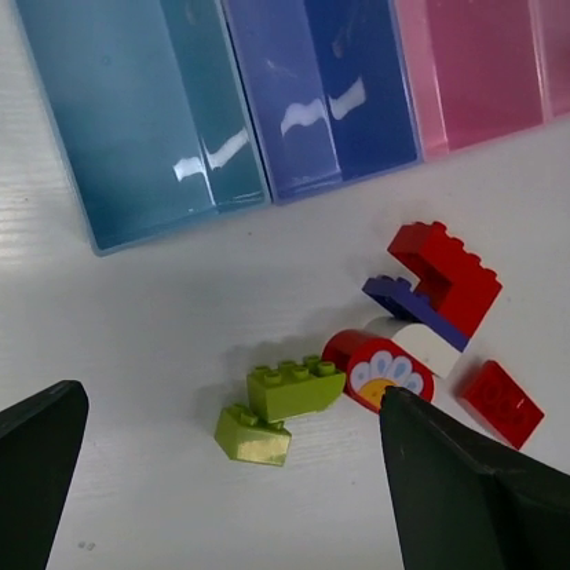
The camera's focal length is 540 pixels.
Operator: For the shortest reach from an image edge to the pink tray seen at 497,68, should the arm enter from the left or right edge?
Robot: Right
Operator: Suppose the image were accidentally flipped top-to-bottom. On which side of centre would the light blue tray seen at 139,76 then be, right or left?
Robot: Left
